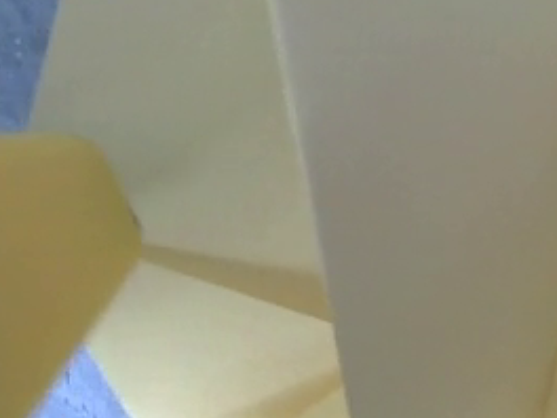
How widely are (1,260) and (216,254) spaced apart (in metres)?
0.05

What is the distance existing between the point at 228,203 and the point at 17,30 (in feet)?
0.22

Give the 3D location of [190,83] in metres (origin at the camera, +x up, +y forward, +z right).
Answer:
(0.018, 0.123, -0.012)

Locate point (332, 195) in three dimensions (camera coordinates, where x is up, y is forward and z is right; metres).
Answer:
(0.001, 0.094, 0.006)

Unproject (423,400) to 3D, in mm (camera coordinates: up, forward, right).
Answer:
(-23, 98, 17)

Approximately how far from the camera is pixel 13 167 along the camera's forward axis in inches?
3.28

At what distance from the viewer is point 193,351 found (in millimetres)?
126

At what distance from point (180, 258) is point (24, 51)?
6.3cm

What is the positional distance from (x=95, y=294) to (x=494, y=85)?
0.05m

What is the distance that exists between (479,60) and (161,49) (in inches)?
2.01

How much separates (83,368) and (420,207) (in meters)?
0.10

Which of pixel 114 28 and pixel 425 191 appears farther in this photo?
pixel 114 28

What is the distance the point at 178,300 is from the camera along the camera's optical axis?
4.93 inches

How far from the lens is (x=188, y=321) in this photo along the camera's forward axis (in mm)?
125

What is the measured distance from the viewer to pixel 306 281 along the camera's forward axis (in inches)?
4.60

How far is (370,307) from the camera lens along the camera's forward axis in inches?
3.77

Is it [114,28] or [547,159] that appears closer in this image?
[547,159]

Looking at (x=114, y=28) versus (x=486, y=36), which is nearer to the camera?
(x=486, y=36)

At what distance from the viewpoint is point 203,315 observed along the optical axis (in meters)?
0.12

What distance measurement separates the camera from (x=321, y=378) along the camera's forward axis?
11.8 centimetres

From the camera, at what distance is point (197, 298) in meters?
0.12
